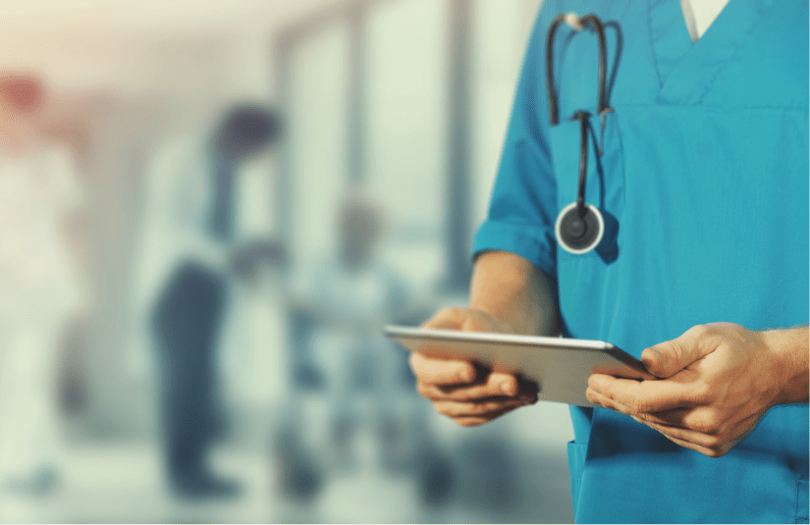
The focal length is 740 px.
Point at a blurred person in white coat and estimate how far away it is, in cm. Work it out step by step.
Position in the image: (196, 278)
Opposite edges: (179, 493), (229, 110)
Size in the image = √((229 - 179)² + (493 - 110)²) = 386 px
Physical size ≈ 165.0 cm
Depth = focal length × physical size / size in the image = 740 × 165.0 / 386 = 316.3 cm
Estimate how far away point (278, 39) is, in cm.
317.3
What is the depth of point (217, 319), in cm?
316.9
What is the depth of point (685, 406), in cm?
107.9
